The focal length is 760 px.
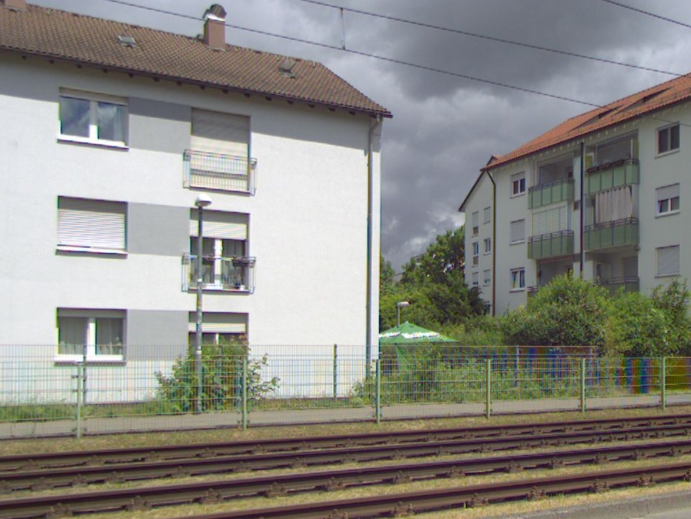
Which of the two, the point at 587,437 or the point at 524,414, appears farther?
the point at 524,414

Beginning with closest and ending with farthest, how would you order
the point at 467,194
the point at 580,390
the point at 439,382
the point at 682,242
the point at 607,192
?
the point at 580,390
the point at 439,382
the point at 682,242
the point at 607,192
the point at 467,194

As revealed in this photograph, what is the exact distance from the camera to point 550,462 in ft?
30.2

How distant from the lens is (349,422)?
1305 centimetres

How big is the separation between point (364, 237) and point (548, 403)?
9.68 m

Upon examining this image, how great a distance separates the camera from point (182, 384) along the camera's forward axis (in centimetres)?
1460

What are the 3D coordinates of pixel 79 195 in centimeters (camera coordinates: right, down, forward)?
(-692, -155, 2090)

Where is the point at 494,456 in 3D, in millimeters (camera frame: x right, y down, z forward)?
(1906, 2402, 9342)

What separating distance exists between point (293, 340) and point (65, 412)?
31.2 ft

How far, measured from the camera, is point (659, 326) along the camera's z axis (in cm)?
2397

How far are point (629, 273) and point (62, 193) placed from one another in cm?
2720

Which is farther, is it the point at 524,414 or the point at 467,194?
the point at 467,194

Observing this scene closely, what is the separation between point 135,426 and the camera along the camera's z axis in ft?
39.4

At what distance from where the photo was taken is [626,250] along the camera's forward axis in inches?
1503

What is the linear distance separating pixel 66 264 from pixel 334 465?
1326 cm

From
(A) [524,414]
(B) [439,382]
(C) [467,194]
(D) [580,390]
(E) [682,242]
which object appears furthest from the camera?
(C) [467,194]

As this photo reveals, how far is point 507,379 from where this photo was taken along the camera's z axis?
1870cm

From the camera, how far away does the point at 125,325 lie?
20.8 m

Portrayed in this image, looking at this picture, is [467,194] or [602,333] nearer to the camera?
[602,333]

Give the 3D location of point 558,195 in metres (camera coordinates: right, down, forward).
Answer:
(11.50, -3.30, 40.36)

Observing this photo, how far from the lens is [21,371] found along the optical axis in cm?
1976

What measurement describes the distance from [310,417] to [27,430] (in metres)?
4.40

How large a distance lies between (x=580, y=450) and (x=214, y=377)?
775 centimetres
